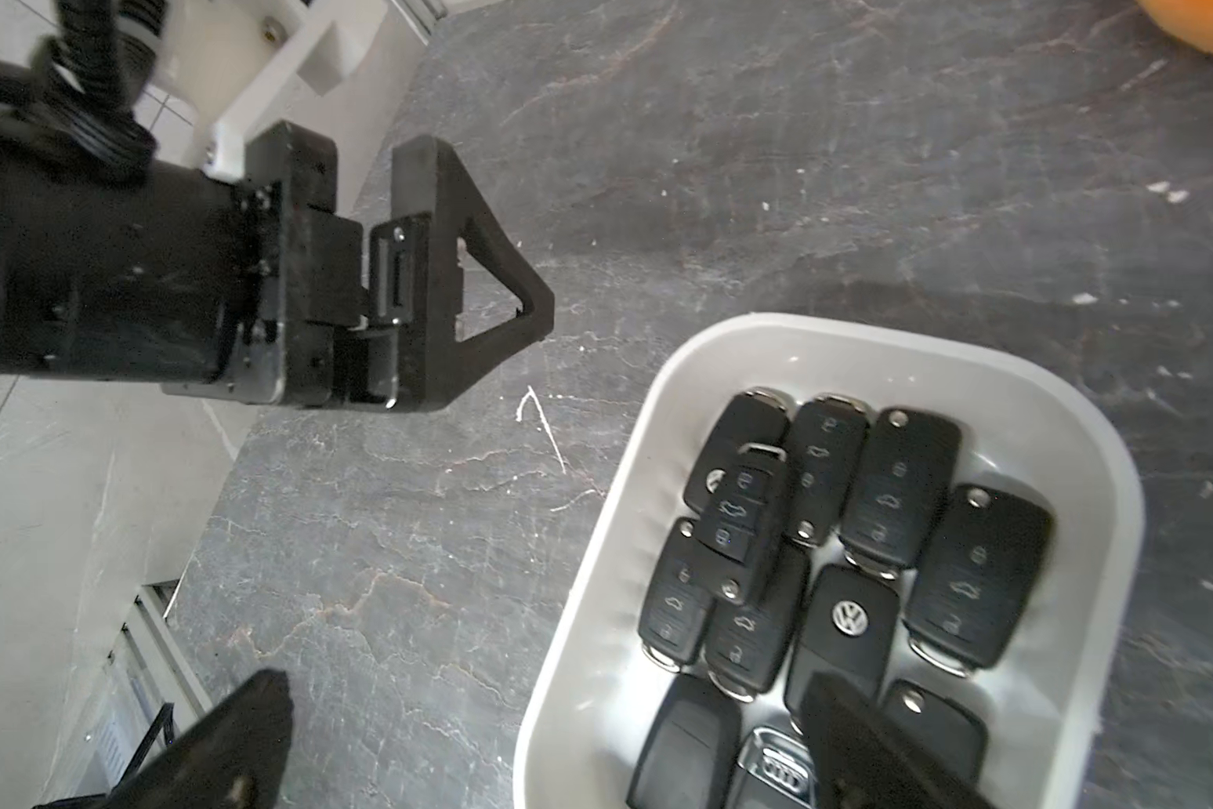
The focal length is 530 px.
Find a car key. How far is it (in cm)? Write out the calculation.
Position in the image: (981, 567)
Endpoints: (937, 665), (1011, 495)
Apparent size = √((1011 - 937)² + (665 - 495)²) = 185 px
Physical size ≈ 6.9 cm
Distance from the camera = focal length · physical size / apparent size = 530 · 6.9 / 185 = 19.8 cm
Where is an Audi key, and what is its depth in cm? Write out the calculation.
Position in the image: (824, 443)
Endpoints: (793, 539), (838, 398)
Apparent size = √((838 - 793)² + (539 - 398)²) = 148 px
Physical size ≈ 6.8 cm
Distance from the camera = focal length · physical size / apparent size = 530 · 6.8 / 148 = 24.4 cm
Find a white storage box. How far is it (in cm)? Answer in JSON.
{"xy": [1044, 446], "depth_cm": 18.9}
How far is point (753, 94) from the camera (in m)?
0.353
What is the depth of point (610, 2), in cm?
46.7
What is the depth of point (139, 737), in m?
0.490
